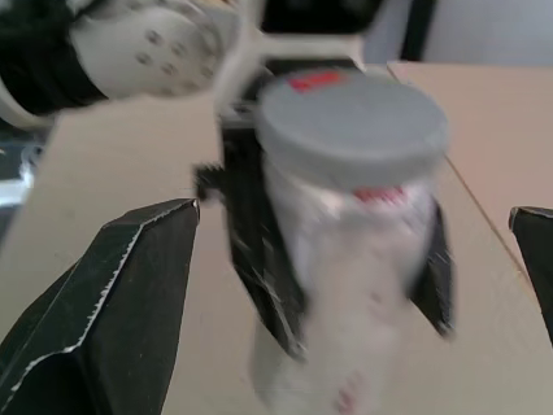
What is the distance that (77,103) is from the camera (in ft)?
0.844

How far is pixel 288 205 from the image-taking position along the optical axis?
12.5 centimetres

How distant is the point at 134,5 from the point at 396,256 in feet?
0.536

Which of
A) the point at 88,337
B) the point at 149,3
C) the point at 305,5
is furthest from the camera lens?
the point at 149,3

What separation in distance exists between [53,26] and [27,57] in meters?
0.024

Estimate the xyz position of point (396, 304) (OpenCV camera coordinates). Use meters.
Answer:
(0.033, 0.026, 0.139)

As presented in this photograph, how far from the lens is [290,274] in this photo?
133mm

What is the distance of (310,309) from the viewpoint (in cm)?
13.6

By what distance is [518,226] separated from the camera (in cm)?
9.8

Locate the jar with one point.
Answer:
(345, 244)

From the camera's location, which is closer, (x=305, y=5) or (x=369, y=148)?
(x=369, y=148)

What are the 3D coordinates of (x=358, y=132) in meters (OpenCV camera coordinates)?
(0.019, -0.017, 0.117)

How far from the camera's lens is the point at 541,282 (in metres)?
0.091

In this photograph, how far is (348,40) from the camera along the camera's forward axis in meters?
0.168

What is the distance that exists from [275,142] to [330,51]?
6.7cm

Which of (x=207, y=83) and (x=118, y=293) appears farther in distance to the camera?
(x=207, y=83)

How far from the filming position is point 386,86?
0.467 ft
